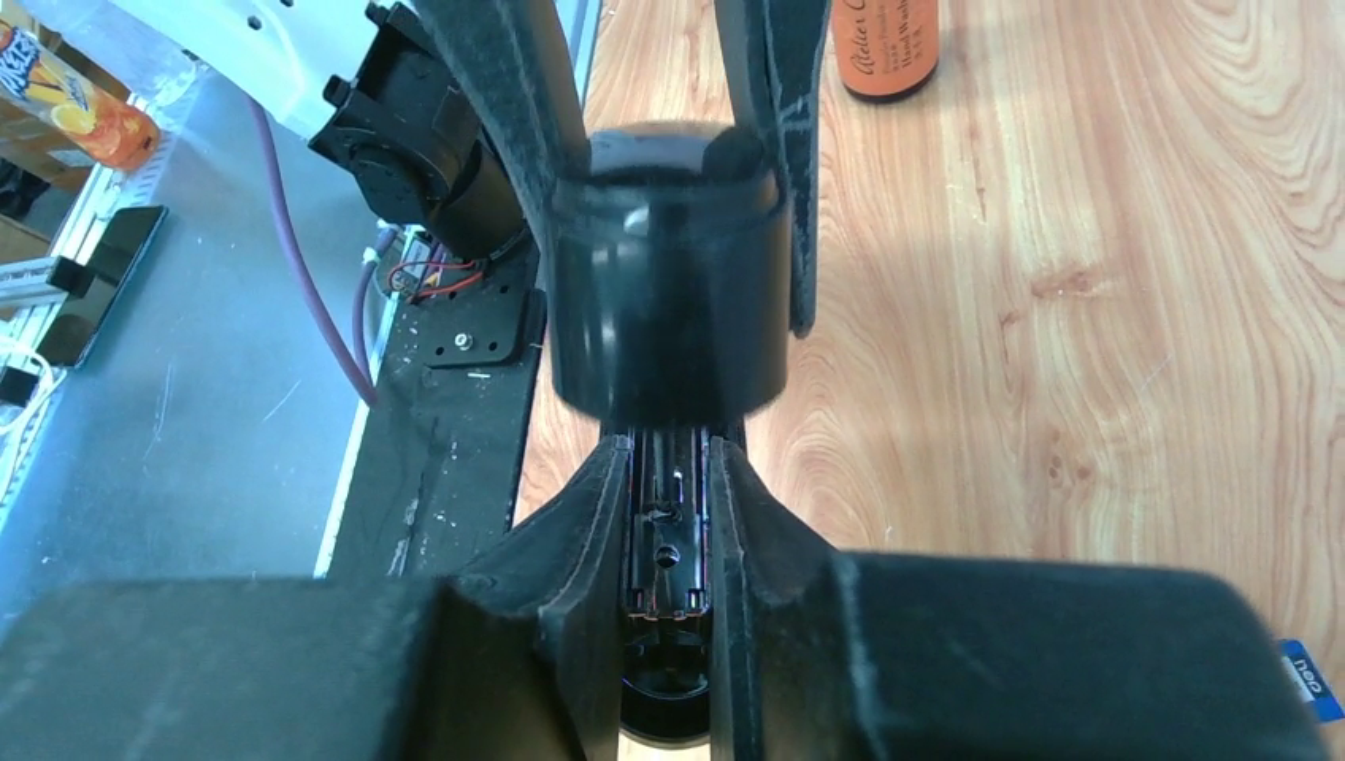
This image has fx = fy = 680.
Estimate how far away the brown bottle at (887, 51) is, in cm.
36.7
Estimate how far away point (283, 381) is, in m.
0.486
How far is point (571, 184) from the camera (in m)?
0.094
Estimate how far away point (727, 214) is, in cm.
9.1
